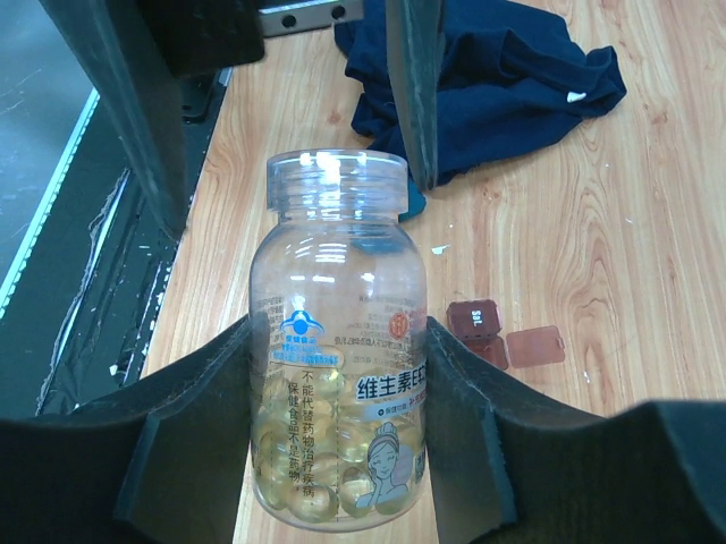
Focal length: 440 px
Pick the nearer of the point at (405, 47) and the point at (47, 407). The nearer one is the point at (405, 47).
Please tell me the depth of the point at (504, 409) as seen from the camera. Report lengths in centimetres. 7.2 centimeters or so.
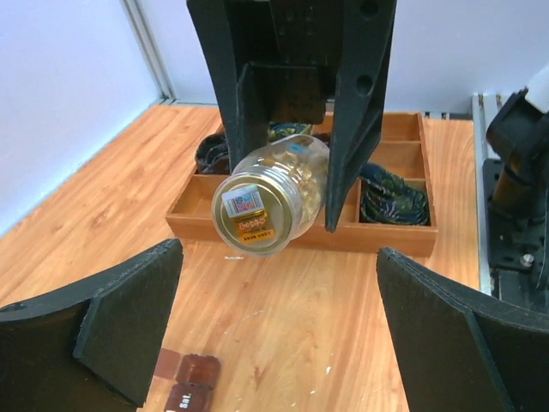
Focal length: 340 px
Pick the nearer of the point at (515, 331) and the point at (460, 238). The nearer one is the point at (515, 331).
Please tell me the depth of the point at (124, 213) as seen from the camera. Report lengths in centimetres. 54.7 centimeters or so.
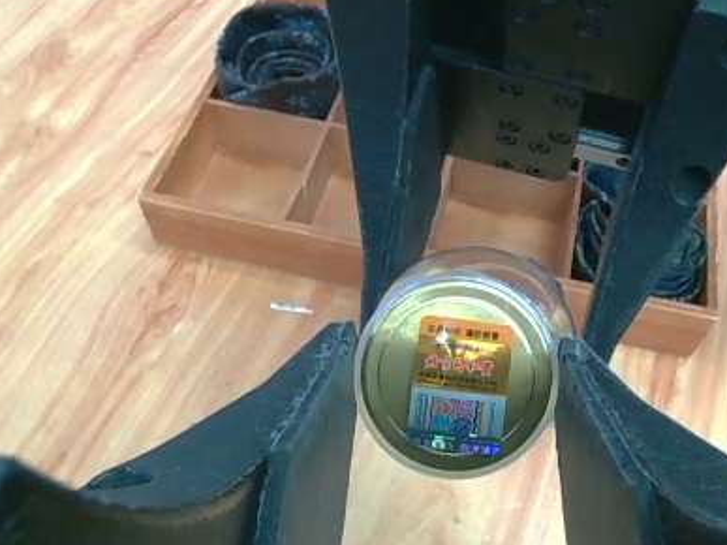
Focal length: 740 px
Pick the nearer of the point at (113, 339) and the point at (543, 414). The nearer one is the point at (543, 414).
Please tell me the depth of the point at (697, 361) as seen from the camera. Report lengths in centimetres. 43.4 centimeters or so.
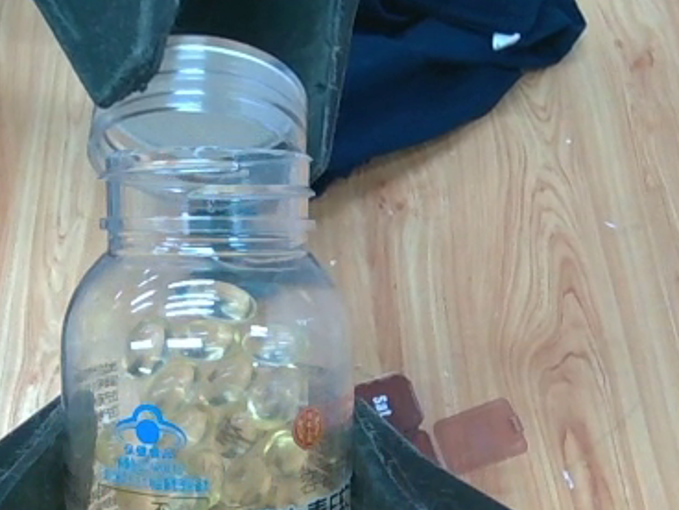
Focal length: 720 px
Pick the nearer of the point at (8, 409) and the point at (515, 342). The nearer one is the point at (8, 409).
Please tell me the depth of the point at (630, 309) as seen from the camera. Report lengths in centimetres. 43.6 centimeters or so.
